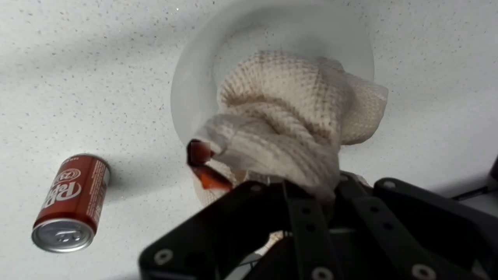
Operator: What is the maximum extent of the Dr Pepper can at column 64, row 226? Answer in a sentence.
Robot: In real life, the Dr Pepper can at column 64, row 226 is about 111 millimetres long.
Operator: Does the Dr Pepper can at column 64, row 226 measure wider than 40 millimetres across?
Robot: Yes.
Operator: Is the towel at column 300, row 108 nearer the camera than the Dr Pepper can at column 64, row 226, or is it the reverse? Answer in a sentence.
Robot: The nearer to the camera, of the towel at column 300, row 108 and the Dr Pepper can at column 64, row 226, is the towel.
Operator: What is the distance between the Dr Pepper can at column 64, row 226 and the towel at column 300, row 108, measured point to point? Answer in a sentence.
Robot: The real-world distance between the Dr Pepper can at column 64, row 226 and the towel at column 300, row 108 is approximately 267 millimetres.
